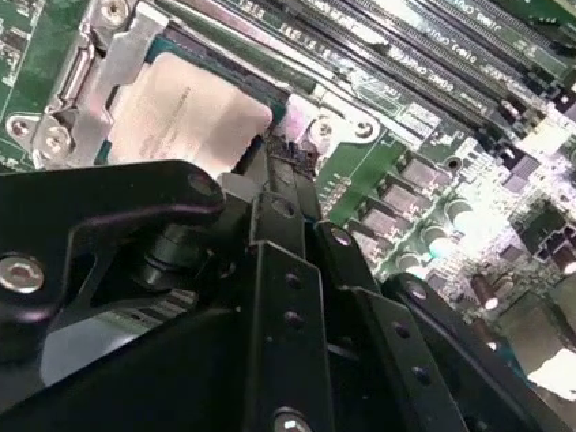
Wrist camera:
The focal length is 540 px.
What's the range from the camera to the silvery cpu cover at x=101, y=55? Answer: 15.1 cm
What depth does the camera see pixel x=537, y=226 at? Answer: 18.9 cm
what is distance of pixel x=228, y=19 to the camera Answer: 14.9 cm
